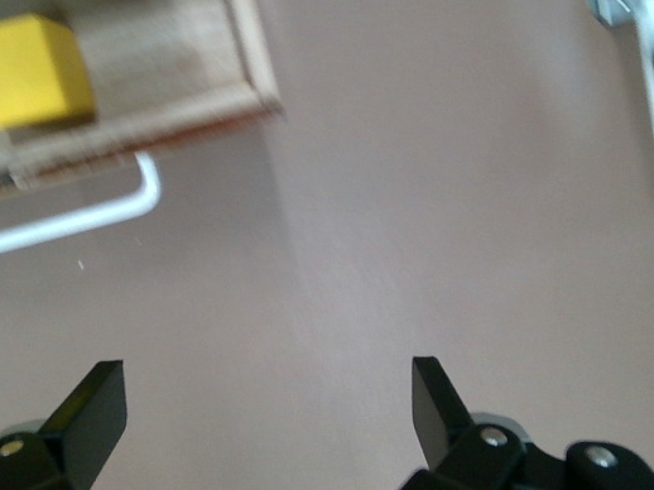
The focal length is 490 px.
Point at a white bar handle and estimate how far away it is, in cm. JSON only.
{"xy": [128, 206], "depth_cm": 29.0}
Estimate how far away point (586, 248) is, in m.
0.480
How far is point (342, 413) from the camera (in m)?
0.479
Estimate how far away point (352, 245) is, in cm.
45.7
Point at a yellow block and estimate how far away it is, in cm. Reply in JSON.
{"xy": [22, 72], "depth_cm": 19.2}
